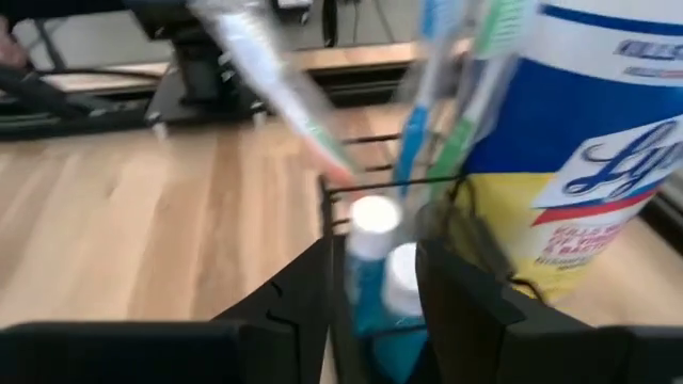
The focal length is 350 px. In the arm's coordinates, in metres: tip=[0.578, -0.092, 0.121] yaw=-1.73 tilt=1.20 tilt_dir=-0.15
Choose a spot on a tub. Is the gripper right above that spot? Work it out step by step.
Tub: at (598, 160)
Spot straight below the gripper: below the image
Gap right in the image ≈ 0.098 m
Gap up in the image ≈ 0.047 m
Image right, in the arm's axes = (cos(yaw), sin(yaw)) = (cos(-1.73), sin(-1.73)) = (-0.159, -0.987)
Image up, in the arm's axes = (-sin(yaw), cos(yaw)) = (0.987, -0.159)
Move = gap right · image right + gap up · image up = 0.098 · (-0.159, -0.987) + 0.047 · (0.987, -0.159) = (0.031, -0.104) m
Target = tip + move = (0.578, -0.092) + (0.031, -0.104) = (0.609, -0.196) m
Distance to move = √(0.031² + (-0.104)²) = 0.109 m
Lined up (within 0.02 m)? 0.109 ≥ 0.02, so no
